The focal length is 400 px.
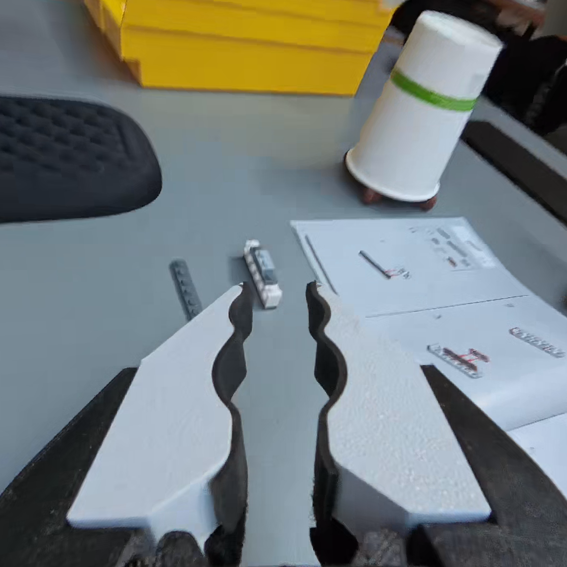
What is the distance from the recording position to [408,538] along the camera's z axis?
0.196 ft

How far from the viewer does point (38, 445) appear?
16.1cm

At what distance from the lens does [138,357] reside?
201mm

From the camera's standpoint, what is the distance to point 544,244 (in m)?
0.389

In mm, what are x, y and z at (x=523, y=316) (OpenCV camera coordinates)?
(175, 26, 288)

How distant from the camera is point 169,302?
0.759 feet

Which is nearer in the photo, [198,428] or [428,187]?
[198,428]

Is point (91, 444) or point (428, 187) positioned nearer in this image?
point (91, 444)

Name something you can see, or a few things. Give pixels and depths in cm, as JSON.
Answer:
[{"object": "open instruction booklet", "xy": [496, 355], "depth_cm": 24.7}, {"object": "thin dark studded strip", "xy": [185, 287], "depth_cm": 24.0}]

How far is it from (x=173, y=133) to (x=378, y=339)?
0.322m

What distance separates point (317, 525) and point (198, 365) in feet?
0.372

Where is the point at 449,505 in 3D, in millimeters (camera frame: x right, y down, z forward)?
(27, 36, 61)

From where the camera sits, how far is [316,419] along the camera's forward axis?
0.654ft

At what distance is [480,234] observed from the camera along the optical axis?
1.216ft

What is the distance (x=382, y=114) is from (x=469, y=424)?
0.304 m

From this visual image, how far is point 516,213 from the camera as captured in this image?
0.417 metres

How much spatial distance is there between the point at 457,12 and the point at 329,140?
6.860ft
